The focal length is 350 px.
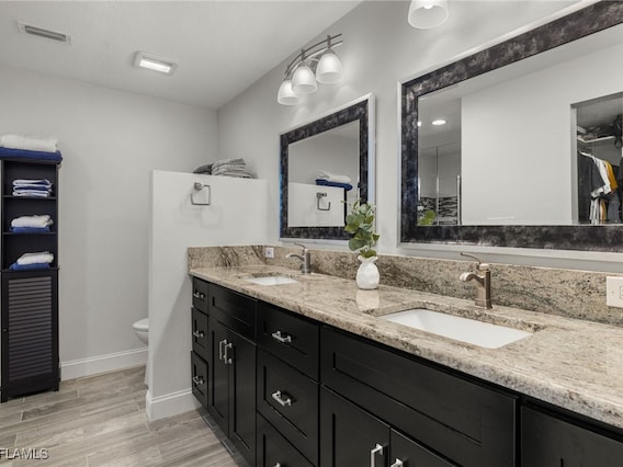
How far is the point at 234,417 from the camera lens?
1.88 m

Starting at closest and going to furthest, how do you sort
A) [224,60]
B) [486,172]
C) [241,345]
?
[486,172], [241,345], [224,60]

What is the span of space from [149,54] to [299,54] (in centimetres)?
108

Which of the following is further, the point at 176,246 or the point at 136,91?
the point at 136,91

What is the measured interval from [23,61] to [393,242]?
9.98ft

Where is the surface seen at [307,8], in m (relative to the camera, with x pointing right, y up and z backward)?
(-0.02, 1.29, -2.02)

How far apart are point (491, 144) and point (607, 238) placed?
53 centimetres

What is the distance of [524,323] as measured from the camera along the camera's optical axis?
1060 millimetres

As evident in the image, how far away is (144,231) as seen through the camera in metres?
3.33

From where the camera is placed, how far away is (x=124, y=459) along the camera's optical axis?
6.36 ft

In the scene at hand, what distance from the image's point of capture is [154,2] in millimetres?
1985

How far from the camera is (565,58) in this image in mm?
1159

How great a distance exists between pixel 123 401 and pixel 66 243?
4.52ft

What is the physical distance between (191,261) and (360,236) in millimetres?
1380

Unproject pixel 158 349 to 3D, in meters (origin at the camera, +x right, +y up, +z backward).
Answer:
(-1.03, -0.78, -2.44)

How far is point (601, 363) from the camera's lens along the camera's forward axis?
72 centimetres

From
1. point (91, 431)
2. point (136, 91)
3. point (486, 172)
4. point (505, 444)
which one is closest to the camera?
point (505, 444)

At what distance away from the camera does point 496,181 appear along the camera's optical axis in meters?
1.36

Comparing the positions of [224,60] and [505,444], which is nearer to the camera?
[505,444]

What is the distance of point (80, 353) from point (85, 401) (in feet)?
1.95

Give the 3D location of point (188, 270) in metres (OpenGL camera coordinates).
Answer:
(-0.87, -0.26, -2.54)

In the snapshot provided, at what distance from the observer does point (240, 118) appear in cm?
328

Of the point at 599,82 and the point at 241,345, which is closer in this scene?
the point at 599,82
